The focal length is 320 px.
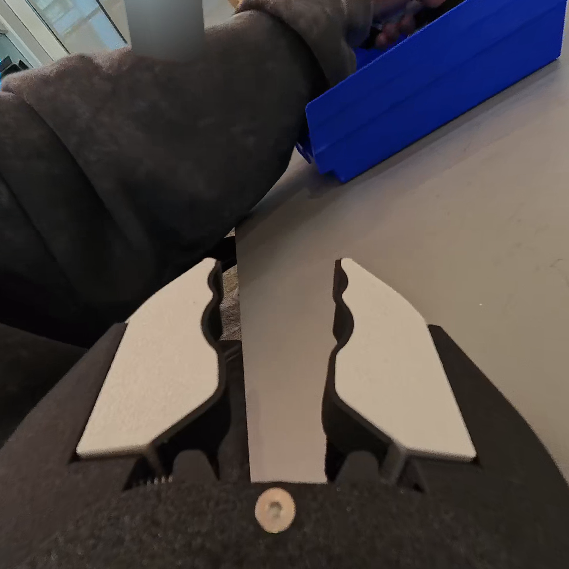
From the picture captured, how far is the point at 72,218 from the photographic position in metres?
0.31

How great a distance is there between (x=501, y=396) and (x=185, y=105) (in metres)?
0.35

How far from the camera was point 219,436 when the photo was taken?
0.249ft

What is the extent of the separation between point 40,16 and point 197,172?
218.58 inches

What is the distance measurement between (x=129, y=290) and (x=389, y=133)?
1.119 ft

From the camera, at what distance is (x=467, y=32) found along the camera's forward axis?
1.058 feet

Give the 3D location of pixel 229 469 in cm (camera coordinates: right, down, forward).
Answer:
(-3.7, 12.4, 21.5)

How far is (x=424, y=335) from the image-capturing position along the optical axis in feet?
0.29

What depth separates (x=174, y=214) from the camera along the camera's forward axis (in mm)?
355

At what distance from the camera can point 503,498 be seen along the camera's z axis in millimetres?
55

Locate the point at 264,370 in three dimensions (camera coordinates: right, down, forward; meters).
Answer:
(-0.015, 0.065, 0.244)

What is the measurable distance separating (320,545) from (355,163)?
0.39m

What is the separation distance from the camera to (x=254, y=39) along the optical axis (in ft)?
1.05

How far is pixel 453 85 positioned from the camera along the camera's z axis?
35.1 centimetres

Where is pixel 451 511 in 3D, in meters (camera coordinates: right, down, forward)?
(0.025, 0.035, 0.050)

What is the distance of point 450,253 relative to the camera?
0.24 m

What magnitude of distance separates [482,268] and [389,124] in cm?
22.1

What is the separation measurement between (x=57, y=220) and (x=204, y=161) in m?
0.15
